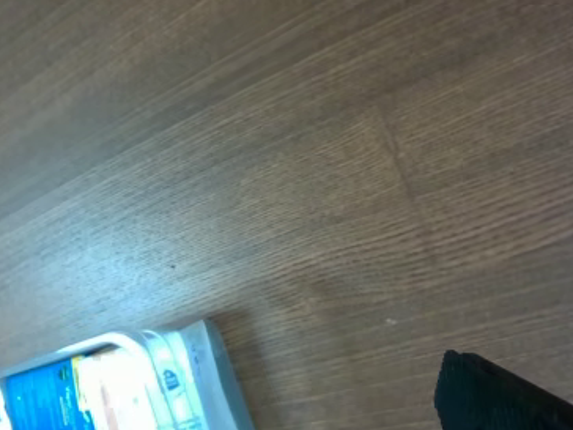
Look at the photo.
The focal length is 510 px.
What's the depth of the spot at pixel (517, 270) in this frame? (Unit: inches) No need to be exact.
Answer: 11 in.
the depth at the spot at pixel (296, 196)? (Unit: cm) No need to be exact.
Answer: 31 cm.
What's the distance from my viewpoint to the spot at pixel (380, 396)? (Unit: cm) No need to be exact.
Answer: 30 cm.
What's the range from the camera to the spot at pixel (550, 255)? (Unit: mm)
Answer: 275 mm.
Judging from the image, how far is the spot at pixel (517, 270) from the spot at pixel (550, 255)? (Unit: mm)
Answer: 16 mm.
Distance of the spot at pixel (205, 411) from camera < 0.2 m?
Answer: No.
